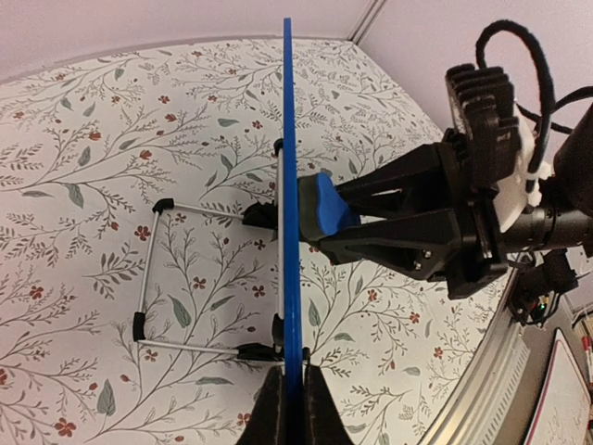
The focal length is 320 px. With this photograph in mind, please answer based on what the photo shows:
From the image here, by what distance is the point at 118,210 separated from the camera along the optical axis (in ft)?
0.985

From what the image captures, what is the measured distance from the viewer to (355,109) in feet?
1.918

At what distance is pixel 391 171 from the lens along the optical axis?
0.605 feet

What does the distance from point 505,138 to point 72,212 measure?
0.360 meters

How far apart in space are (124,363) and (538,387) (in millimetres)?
671

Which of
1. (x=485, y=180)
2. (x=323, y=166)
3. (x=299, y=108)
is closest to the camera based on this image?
(x=485, y=180)

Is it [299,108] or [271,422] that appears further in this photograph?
[299,108]

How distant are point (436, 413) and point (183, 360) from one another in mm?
314

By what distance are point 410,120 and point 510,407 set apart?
61.9 cm

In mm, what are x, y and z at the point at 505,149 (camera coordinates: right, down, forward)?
(85, -28, 106)

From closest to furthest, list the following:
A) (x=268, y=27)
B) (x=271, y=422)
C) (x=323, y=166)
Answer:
1. (x=271, y=422)
2. (x=323, y=166)
3. (x=268, y=27)

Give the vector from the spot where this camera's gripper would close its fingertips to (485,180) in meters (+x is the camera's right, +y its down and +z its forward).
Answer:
(0.087, -0.069, 0.032)

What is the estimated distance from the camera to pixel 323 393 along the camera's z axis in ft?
0.246

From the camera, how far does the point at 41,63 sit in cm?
34.5

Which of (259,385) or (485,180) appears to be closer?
(485,180)

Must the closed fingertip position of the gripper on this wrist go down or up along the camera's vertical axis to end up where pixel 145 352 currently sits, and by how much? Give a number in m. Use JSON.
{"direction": "down", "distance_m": 0.069}

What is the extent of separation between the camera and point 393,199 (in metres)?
0.218

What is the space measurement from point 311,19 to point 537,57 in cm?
70.9

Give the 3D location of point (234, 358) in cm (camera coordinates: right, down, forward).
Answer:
(-5.6, 13.3, 27.7)

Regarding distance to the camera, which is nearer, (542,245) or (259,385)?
(542,245)

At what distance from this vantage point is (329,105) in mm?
554

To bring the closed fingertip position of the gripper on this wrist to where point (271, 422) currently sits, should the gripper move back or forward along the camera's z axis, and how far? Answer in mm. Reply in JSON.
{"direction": "back", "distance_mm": 31}

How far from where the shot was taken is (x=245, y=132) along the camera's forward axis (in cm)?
43.2

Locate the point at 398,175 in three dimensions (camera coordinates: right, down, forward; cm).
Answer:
(6.3, -2.6, 18.1)

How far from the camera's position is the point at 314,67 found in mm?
612

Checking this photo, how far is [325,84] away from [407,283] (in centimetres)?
40.8

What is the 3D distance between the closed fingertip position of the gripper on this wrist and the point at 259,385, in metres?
0.210
